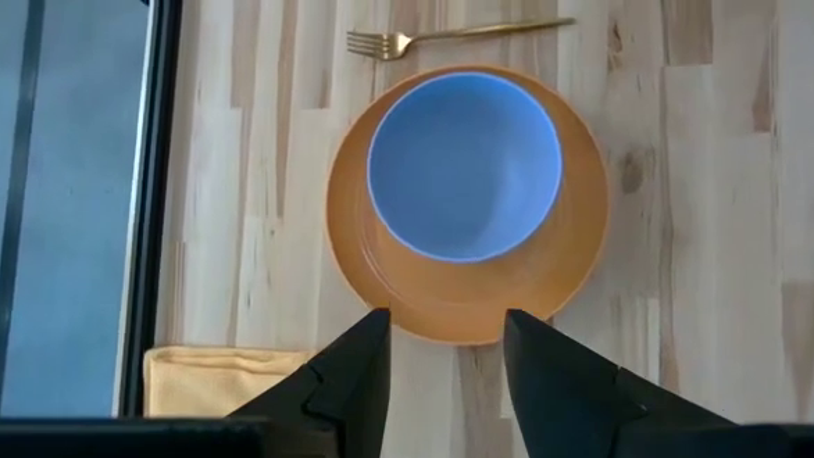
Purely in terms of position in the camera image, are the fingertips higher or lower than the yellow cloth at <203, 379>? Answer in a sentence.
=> In the camera image, the fingertips appear higher than the yellow cloth at <203, 379>.
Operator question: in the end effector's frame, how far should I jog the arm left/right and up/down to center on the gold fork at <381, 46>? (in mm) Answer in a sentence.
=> The in-plane displacement from the gripper axis to the gold fork at <381, 46> amounts to 46 mm to the left and 99 mm up.
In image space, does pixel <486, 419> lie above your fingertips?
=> No.
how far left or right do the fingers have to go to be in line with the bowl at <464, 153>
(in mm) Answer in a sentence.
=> With respect to the gripper tips, the lateral displacement of the bowl at <464, 153> is 32 mm to the right.
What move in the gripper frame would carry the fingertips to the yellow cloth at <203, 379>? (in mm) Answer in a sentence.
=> Measured from the fingertips in the gripper's frame, the yellow cloth at <203, 379> lies 218 mm to the left, 210 mm down and 272 mm forward.
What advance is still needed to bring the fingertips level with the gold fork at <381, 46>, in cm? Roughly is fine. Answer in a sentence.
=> The axial distance from the jaws to the gold fork at <381, 46> is 41 cm.
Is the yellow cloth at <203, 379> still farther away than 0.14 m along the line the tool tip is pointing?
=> yes
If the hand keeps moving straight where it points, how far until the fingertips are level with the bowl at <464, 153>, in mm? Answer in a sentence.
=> Counting only the direction the gripper points, the bowl at <464, 153> is ahead of the jaw tips by 304 mm.
